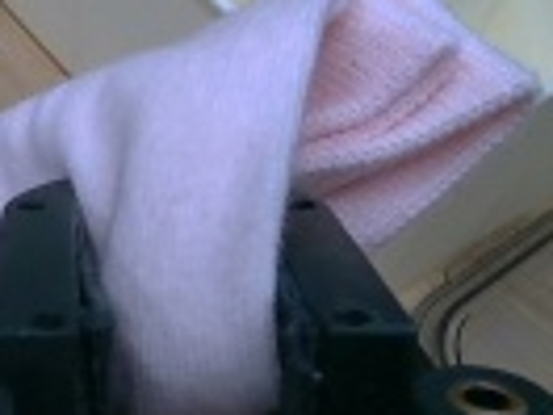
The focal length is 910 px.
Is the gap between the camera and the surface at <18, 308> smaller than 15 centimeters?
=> Yep
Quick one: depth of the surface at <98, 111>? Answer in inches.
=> 3.9 inches
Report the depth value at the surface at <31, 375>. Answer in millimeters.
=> 69 millimeters
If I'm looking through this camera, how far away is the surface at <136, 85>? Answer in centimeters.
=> 9.7 centimeters
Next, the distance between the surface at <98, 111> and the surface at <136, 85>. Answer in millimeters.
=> 6 millimeters
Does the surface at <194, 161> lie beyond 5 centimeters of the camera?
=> Yep
